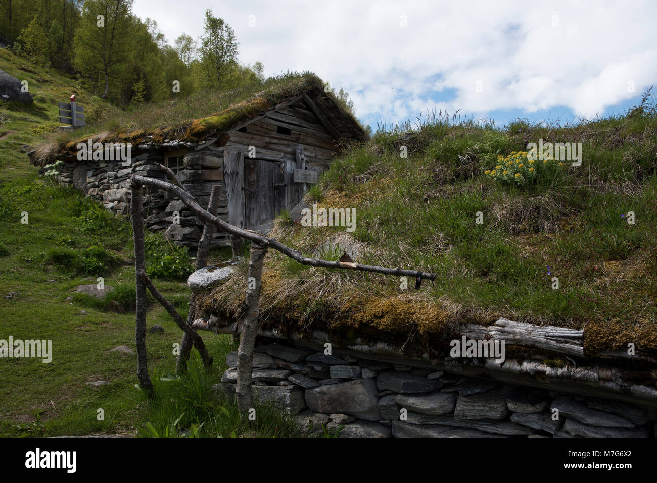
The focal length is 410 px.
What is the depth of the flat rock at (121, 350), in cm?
562.1
